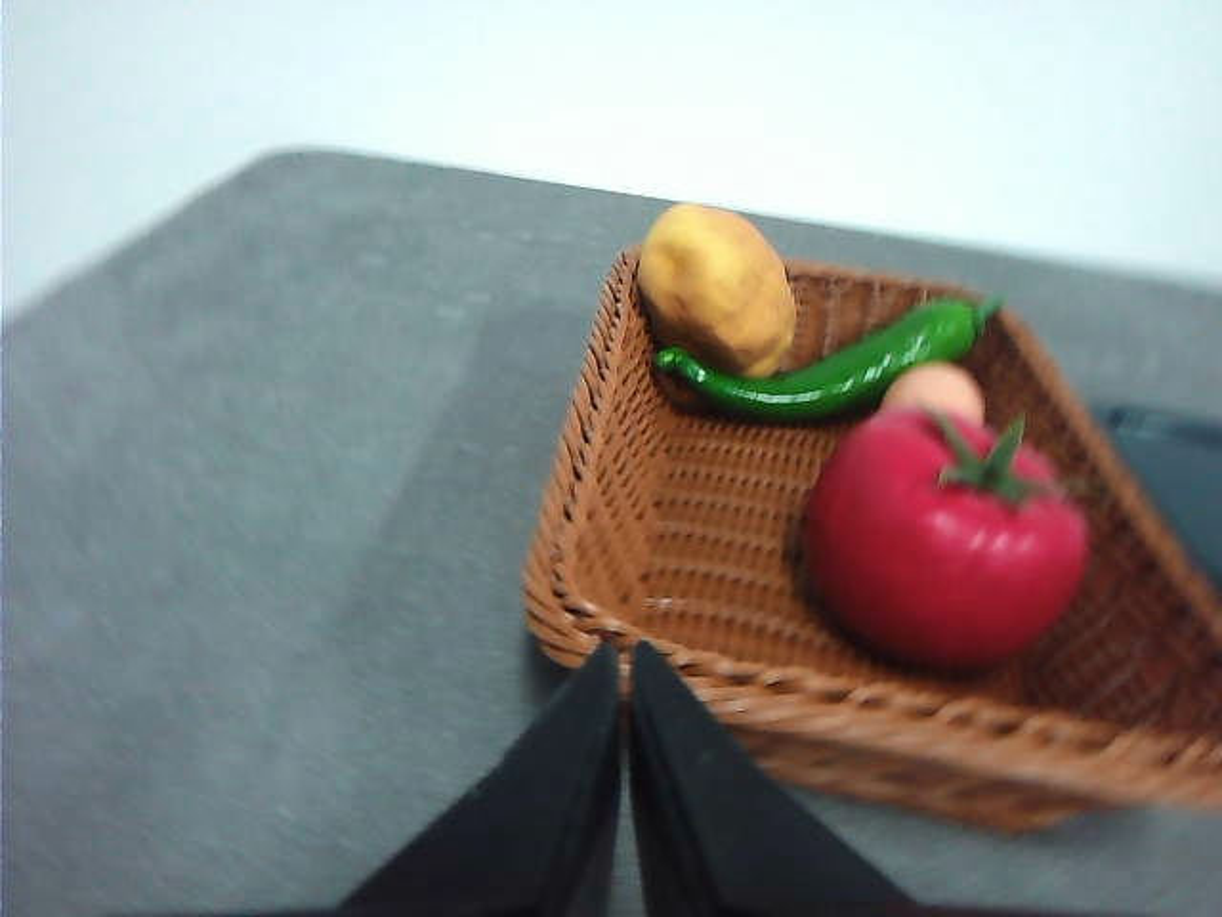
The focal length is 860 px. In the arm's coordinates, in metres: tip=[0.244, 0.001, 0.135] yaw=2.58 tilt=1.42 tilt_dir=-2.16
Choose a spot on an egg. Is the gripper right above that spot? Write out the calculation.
Egg: pixel (936, 386)
Spot straight below the gripper: below the image
Error right in the image ~ 0.142 m
Error up in the image ~ 0.248 m
Image right, in the arm's axes = (cos(yaw), sin(yaw)) = (cos(2.58), sin(2.58)) = (-0.846, 0.533)
Image up, in the arm's axes = (-sin(yaw), cos(yaw)) = (-0.533, -0.846)
Move = error right * image right + error up * image up = 0.142 * (-0.846, 0.533) + 0.248 * (-0.533, -0.846) = (-0.252, -0.134) m
New position = tip + move = (0.244, 0.001) + (-0.252, -0.134) = (-0.008, -0.133) m
Length of the move = sqrt((-0.252)**2 + (-0.134)**2) = 0.285 m
Lined up (within 0.02 m)? 0.285 >= 0.02, so no
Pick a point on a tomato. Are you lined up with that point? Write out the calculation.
Tomato: pixel (944, 535)
Spot straight below the gripper: below the image
Error right in the image ~ 0.097 m
Error up in the image ~ 0.113 m
Image right, in the arm's axes = (cos(yaw), sin(yaw)) = (cos(2.58), sin(2.58)) = (-0.846, 0.533)
Image up, in the arm's axes = (-sin(yaw), cos(yaw)) = (-0.533, -0.846)
Move = error right * image right + error up * image up = 0.097 * (-0.846, 0.533) + 0.113 * (-0.533, -0.846) = (-0.142, -0.044) m
New position = tip + move = (0.244, 0.001) + (-0.142, -0.044) = (0.102, -0.043) m
Length of the move = sqrt((-0.142)**2 + (-0.044)**2) = 0.149 m
Lined up (within 0.02 m)? 0.149 >= 0.02, so no
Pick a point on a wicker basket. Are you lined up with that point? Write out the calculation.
Wicker basket: pixel (673, 507)
Spot straight below the gripper: below the image
Error right in the image ~ 0.032 m
Error up in the image ~ 0.195 m
Image right, in the arm's axes = (cos(yaw), sin(yaw)) = (cos(2.58), sin(2.58)) = (-0.846, 0.533)
Image up, in the arm's axes = (-sin(yaw), cos(yaw)) = (-0.533, -0.846)
Move = error right * image right + error up * image up = 0.032 * (-0.846, 0.533) + 0.195 * (-0.533, -0.846) = (-0.131, -0.148) m
New position = tip + move = (0.244, 0.001) + (-0.131, -0.148) = (0.113, -0.147) m
Length of the move = sqrt((-0.131)**2 + (-0.148)**2) = 0.198 m
Lined up (within 0.02 m)? 0.198 >= 0.02, so no
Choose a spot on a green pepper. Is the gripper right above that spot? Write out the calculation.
Green pepper: pixel (940, 329)
Spot straight below the gripper: below the image
Error right in the image ~ 0.150 m
Error up in the image ~ 0.285 m
Image right, in the arm's axes = (cos(yaw), sin(yaw)) = (cos(2.58), sin(2.58)) = (-0.846, 0.533)
Image up, in the arm's axes = (-sin(yaw), cos(yaw)) = (-0.533, -0.846)
Move = error right * image right + error up * image up = 0.150 * (-0.846, 0.533) + 0.285 * (-0.533, -0.846) = (-0.279, -0.161) m
New position = tip + move = (0.244, 0.001) + (-0.279, -0.161) = (-0.035, -0.160) m
Length of the move = sqrt((-0.279)**2 + (-0.161)**2) = 0.322 m
Lined up (within 0.02 m)? 0.322 >= 0.02, so no
